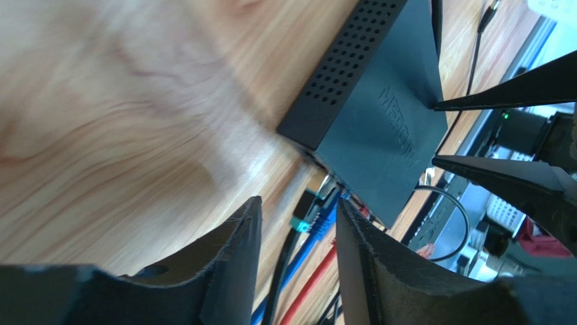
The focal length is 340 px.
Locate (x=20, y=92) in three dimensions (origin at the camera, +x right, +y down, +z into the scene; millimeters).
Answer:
(-67, -17, 88)

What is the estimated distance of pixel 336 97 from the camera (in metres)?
0.155

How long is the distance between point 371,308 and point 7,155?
9.8 cm

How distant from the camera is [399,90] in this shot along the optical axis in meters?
0.188

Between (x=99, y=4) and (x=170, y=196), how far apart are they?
7.0cm

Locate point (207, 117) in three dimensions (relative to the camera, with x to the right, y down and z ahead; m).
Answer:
(-0.031, -0.017, 0.132)

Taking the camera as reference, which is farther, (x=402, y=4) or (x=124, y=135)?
(x=402, y=4)

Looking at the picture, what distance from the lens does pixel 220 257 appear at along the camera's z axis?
0.271 ft

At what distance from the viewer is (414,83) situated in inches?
7.85

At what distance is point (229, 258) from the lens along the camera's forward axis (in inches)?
3.25

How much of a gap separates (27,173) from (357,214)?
100mm

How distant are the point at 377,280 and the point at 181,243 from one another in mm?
101

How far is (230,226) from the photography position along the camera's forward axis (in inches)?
4.17

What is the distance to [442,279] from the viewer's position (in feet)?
0.215

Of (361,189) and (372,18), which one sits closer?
(372,18)

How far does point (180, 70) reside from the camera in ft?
0.382

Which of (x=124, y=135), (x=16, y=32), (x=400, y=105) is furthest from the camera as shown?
(x=400, y=105)
